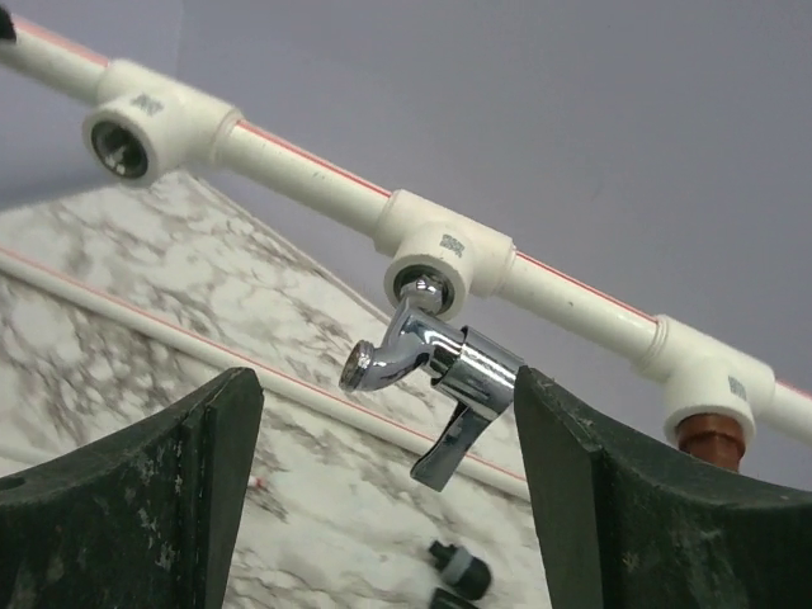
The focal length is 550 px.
**Distance between end-effector fingertips and the chrome faucet seen at (471,367)? Report lengths in centimetres.**
7.3 cm

